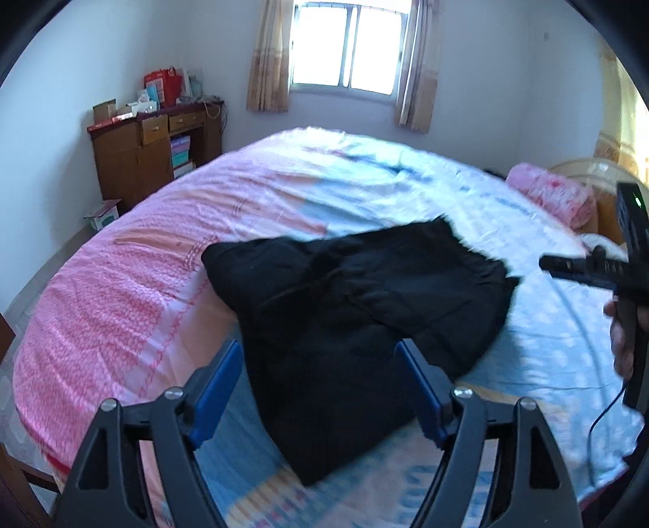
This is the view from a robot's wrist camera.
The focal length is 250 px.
Estimate the camera's range to the bed near x=122, y=309. (in m) Just the number. Answer unknown if you can't see it. -> 0.169
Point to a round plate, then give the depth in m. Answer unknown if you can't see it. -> unknown
